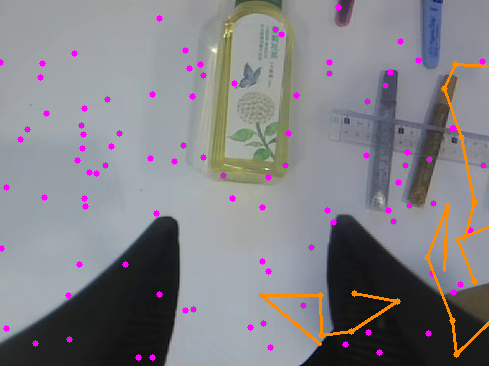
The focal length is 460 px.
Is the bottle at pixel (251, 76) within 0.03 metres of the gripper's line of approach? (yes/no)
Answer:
yes
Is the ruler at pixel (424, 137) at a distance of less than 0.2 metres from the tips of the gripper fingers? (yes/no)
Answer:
no
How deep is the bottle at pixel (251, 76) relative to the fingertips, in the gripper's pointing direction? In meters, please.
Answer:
To be level with the bottle at pixel (251, 76), the gripper must still advance 0.238 metres.
